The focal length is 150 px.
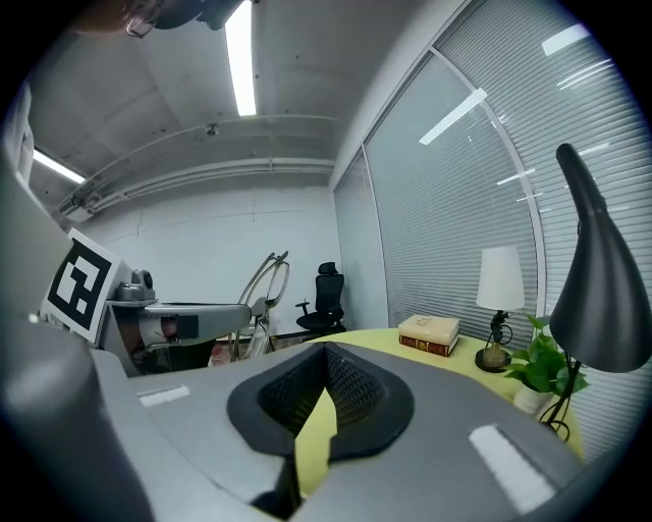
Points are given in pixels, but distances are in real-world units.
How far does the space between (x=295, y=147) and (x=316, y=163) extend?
673mm

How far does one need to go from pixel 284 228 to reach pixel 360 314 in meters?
1.716

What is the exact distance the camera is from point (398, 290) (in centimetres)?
114.8

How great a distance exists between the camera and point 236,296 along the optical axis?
86.47 inches

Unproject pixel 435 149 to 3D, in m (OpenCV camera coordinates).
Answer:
(0.632, -0.653, 0.665)

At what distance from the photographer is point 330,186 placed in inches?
99.54

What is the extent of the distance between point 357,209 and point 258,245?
1.594 metres

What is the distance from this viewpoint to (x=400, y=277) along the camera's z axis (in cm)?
112.0

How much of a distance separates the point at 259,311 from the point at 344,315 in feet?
4.344

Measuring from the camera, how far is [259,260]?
230.5 cm

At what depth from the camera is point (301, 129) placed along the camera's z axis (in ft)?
6.635

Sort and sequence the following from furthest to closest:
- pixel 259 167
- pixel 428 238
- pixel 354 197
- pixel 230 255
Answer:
pixel 230 255
pixel 259 167
pixel 354 197
pixel 428 238

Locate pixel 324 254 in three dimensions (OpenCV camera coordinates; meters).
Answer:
(-0.035, -0.117, 2.484)

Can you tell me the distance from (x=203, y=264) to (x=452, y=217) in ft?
10.014

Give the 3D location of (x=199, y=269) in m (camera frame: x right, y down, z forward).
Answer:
(-2.077, 0.131, 2.092)

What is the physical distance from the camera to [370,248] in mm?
1533

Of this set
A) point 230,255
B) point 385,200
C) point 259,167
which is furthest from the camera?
point 230,255

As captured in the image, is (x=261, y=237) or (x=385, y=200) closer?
(x=385, y=200)

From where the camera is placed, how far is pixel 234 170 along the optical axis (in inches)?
75.47

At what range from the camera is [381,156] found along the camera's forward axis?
116.3 cm

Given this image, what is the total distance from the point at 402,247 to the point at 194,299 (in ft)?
9.796

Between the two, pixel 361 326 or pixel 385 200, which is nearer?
pixel 385 200

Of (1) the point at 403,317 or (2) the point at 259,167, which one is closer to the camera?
(1) the point at 403,317
